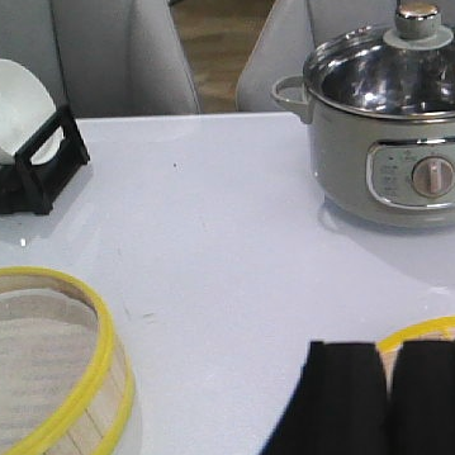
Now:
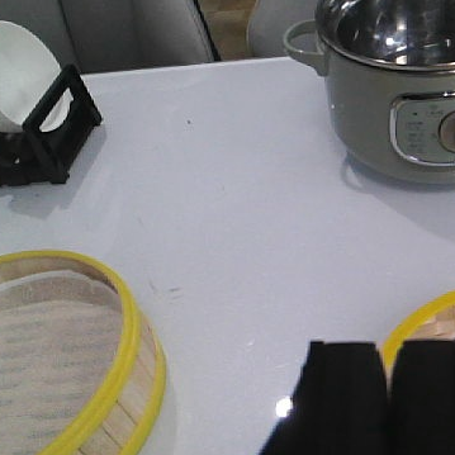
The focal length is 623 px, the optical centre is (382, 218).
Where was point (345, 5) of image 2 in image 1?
[331, 64]
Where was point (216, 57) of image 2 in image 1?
[204, 112]
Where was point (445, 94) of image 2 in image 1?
[418, 141]
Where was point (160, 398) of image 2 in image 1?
[127, 416]
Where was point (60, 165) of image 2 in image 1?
[45, 197]
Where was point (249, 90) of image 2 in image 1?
[234, 140]
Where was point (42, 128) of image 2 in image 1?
[32, 160]
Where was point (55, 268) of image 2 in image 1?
[34, 286]
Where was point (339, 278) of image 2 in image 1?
[310, 310]
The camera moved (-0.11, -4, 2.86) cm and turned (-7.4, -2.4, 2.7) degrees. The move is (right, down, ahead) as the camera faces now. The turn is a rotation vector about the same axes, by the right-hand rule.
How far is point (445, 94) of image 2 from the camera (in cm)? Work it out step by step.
Match in image 1: (418, 141)
Lens distortion: small
Without the rotation = (418, 141) rotated by (7.4, 2.4, -2.7) degrees = (440, 55)
Disparity in y = 55 - 94 = -39 px
Pixels from centre = 55 - 218 = -163 px
Depth = (focal length × move down - pixels from centre × move ahead) / disparity = (623 × (-4) - (-163) × 2.86) / (-39) = (-2492 - (-466.18)) / (-39) = -2025.82 / (-39) = 51.9 cm
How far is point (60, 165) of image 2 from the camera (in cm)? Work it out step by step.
Match in image 1: (45, 197)
Lens distortion: small
Without the rotation = (45, 197) rotated by (7.4, 2.4, -2.7) degrees = (72, 132)
Disparity in y = 132 - 165 = -33 px
Pixels from centre = 132 - 218 = -86 px
Depth = (focal length × move down - pixels from centre × move ahead) / disparity = (623 × (-4) - (-86) × 2.86) / (-33) = (-2492 - (-245.96)) / (-33) = -2246.04 / (-33) = 68.1 cm
